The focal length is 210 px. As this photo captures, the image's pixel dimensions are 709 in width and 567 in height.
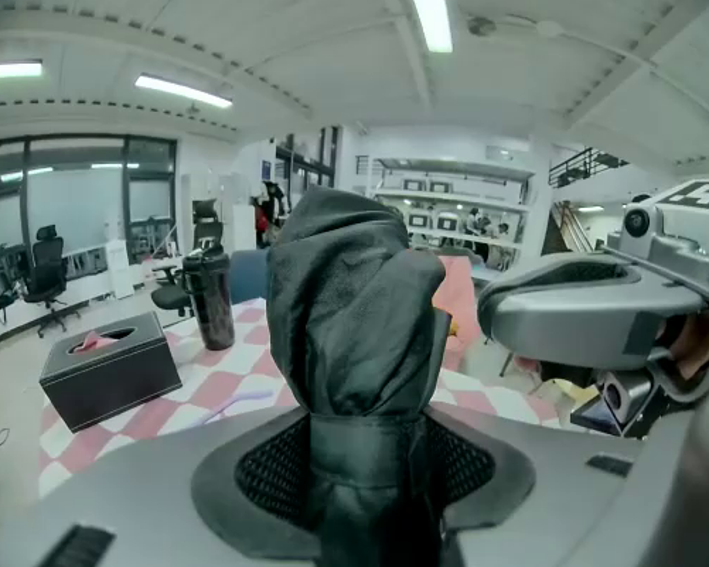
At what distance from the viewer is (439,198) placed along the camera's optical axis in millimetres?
2381

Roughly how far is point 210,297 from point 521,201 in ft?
10.877

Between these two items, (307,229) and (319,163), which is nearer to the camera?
(307,229)

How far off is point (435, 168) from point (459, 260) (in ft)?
5.760

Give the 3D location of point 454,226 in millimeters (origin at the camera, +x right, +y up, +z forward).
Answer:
(1221, 707, 2437)

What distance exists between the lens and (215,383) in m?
0.304

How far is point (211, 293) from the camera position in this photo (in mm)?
362

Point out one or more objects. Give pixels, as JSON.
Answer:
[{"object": "folded umbrella", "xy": [354, 306]}]

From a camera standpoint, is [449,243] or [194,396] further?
[449,243]

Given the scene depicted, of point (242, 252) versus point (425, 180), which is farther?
point (425, 180)

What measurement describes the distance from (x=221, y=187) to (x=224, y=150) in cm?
103.2

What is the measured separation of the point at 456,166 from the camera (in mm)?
2270

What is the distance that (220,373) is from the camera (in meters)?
0.327

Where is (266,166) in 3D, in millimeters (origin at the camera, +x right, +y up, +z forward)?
(-2196, 2945, 4853)

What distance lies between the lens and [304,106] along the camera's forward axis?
302.3cm

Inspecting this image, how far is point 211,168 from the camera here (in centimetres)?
358.6

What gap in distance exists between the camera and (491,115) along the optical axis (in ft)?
7.805

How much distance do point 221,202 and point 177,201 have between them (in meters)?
0.854
